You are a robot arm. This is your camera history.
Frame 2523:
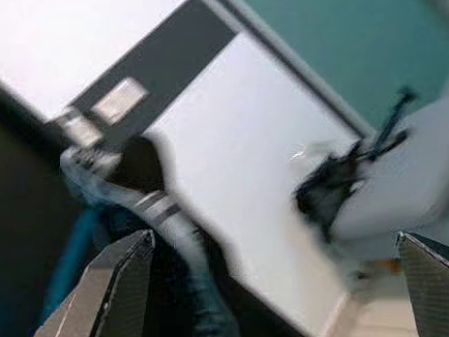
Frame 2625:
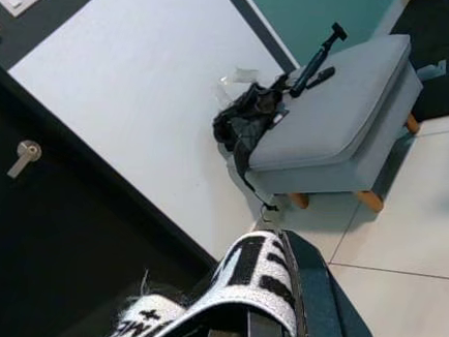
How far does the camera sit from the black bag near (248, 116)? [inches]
51.2 inches
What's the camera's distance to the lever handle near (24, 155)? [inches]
47.0 inches
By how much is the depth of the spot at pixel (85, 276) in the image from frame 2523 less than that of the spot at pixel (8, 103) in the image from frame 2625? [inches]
42.8 inches
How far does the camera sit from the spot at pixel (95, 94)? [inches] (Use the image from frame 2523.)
48.0 inches
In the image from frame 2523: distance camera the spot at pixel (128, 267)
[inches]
3.6 inches
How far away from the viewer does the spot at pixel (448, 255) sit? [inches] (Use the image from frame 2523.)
3.7 inches
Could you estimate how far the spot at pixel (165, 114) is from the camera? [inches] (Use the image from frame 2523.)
50.6 inches
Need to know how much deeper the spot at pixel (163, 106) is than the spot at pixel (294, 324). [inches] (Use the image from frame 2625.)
48.2 inches
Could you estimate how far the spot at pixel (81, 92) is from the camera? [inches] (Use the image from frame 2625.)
46.3 inches
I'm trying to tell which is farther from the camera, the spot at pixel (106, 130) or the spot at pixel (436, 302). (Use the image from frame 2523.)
the spot at pixel (106, 130)
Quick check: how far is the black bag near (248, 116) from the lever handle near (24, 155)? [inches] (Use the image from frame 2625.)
25.8 inches
